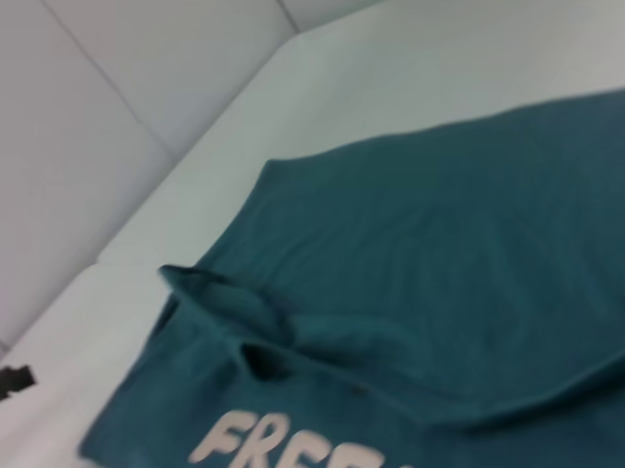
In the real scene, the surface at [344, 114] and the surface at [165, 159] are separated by 36.2cm, point to point.
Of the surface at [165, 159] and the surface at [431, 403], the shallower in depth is the surface at [431, 403].
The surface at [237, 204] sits 74.2cm from the camera.
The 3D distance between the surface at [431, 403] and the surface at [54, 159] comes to 69.7cm.
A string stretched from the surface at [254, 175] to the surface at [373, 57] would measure 24.5cm.
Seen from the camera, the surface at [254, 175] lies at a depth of 77.9cm.
